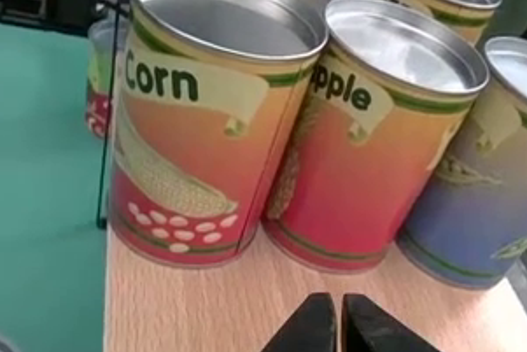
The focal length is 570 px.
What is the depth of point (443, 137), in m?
0.211
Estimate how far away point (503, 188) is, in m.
0.236
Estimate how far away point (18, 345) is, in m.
0.340
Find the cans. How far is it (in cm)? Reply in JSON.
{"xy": [210, 109], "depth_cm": 18.4}
